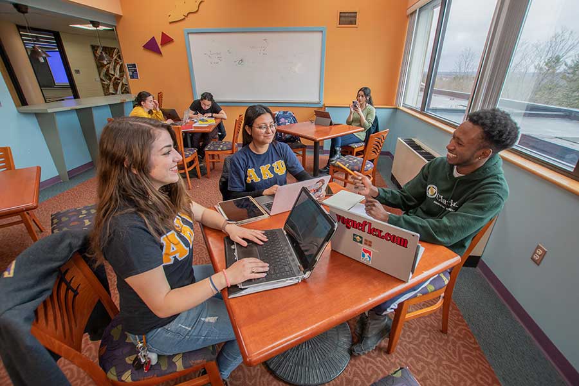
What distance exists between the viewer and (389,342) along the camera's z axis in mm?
1384

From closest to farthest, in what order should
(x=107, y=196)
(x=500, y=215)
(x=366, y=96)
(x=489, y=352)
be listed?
(x=107, y=196) < (x=489, y=352) < (x=500, y=215) < (x=366, y=96)

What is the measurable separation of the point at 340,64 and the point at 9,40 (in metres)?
6.55

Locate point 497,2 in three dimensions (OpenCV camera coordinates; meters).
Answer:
(1.68, -1.54, 2.04)

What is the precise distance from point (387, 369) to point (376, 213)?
2.83ft

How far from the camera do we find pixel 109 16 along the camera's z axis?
14.6 ft

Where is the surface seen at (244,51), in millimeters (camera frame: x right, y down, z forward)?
(-807, -2548, 4562)

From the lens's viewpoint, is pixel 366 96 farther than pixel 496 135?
Yes

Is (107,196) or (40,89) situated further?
(40,89)

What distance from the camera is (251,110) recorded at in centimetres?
169

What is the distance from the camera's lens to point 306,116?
16.3 ft

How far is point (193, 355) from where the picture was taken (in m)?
0.93

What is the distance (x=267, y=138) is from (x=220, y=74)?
12.4 ft

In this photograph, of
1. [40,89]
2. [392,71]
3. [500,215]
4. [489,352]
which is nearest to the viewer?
[489,352]

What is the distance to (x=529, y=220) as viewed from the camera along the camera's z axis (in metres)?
1.58

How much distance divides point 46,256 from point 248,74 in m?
4.66

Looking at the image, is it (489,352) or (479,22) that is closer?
(489,352)

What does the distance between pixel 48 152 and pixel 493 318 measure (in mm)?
5158

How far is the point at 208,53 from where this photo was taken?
462cm

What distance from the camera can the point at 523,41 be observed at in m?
1.90

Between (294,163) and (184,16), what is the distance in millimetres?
4243

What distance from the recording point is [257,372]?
1.31 meters

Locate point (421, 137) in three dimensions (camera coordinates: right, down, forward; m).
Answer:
(1.77, -0.75, 3.39)
